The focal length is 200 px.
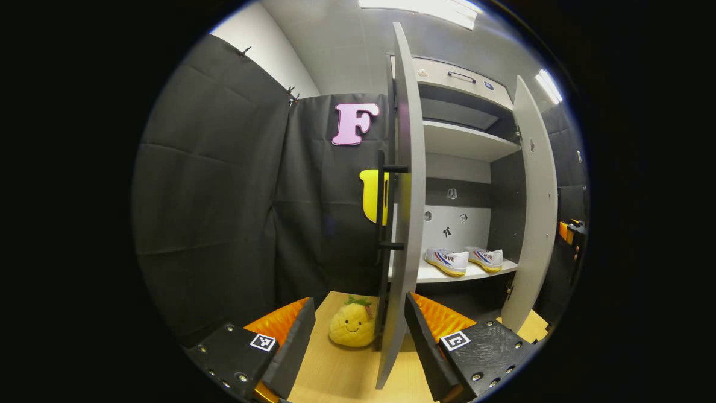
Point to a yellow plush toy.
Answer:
(352, 324)

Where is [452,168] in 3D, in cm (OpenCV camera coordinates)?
(37.5, -15.4, 68.9)

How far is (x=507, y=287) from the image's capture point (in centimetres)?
49.1

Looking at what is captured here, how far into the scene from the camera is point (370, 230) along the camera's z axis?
1.091m

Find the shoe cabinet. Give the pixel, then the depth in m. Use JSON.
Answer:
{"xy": [464, 141], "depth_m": 0.510}

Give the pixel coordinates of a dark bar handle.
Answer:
(380,203)

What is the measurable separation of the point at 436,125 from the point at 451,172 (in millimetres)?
319

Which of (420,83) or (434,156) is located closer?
(420,83)

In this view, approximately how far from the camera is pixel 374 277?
3.557 feet

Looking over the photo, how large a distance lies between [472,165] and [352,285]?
3.350 ft

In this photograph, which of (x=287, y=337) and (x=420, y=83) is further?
(x=420, y=83)

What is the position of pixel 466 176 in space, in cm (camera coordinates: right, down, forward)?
(44.1, -11.9, 69.0)

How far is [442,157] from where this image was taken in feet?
2.257

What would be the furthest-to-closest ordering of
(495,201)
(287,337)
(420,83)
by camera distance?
(495,201)
(420,83)
(287,337)

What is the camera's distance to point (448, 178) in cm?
69.3

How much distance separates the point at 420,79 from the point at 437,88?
6.6 centimetres

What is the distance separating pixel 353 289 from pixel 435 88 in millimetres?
1239

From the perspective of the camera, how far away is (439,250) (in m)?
0.574

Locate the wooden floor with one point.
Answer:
(340,373)

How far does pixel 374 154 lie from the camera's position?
110.2 cm

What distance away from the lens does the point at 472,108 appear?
0.537 meters
